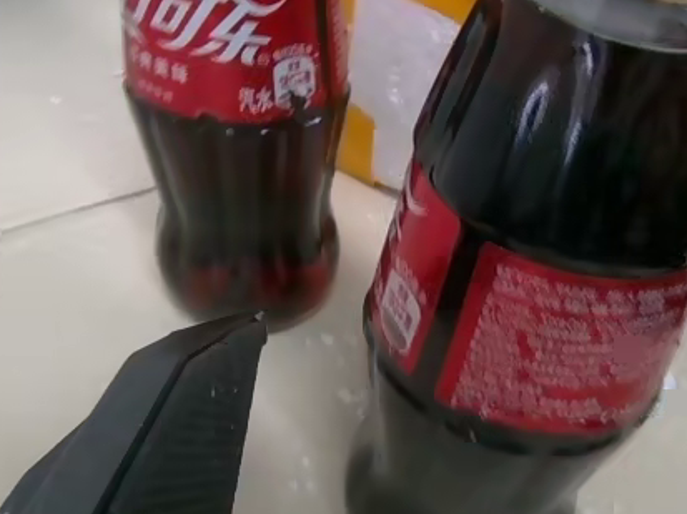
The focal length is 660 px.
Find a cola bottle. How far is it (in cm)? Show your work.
Pixel: (237, 90)
Edges: (131, 108), (346, 99)
Apparent size = sqrt((346 - 131)^2 + (108 - 99)^2) = 215 px
Physical size ≈ 5.4 cm
Distance from the camera = focal length * physical size / apparent size = 660 * 5.4 / 215 = 16.6 cm
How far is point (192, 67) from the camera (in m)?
0.149
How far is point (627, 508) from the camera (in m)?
0.180
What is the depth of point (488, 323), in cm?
9.7
